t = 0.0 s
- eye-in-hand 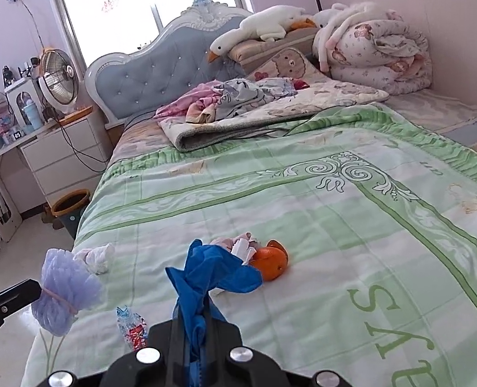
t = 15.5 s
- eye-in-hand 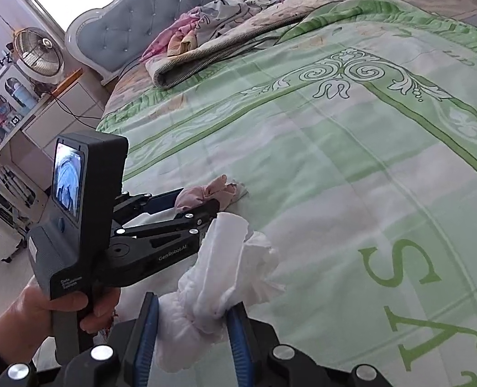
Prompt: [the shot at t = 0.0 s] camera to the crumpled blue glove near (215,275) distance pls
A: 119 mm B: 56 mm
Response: A

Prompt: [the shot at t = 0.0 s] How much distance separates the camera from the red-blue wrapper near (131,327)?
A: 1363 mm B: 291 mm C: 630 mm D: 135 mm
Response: B

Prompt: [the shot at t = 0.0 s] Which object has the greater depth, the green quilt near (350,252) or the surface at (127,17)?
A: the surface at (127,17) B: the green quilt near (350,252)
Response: A

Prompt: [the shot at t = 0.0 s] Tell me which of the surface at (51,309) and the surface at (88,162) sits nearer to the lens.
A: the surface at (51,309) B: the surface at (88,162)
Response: A

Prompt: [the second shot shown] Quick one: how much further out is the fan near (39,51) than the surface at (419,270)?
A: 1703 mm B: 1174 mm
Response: B

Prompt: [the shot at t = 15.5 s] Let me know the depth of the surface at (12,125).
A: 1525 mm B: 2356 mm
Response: A

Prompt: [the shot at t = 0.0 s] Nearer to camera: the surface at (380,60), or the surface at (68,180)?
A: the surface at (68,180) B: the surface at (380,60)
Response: B

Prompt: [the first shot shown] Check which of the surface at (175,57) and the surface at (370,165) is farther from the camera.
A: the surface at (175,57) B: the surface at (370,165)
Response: A

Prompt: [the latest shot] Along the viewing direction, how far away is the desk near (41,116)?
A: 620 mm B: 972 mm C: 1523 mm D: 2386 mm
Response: C

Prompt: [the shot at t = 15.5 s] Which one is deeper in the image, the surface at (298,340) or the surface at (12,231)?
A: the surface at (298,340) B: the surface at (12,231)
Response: B

